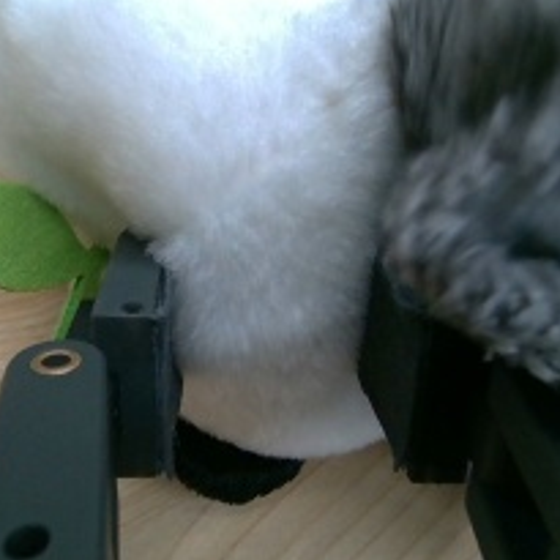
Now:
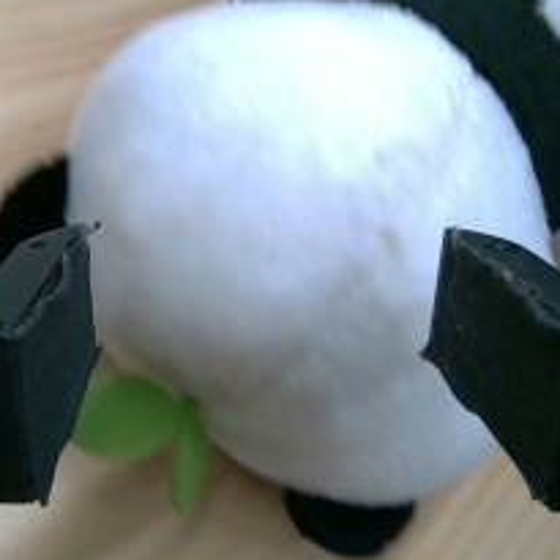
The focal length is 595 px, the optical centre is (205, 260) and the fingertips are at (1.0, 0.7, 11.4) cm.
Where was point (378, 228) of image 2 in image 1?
[327, 73]
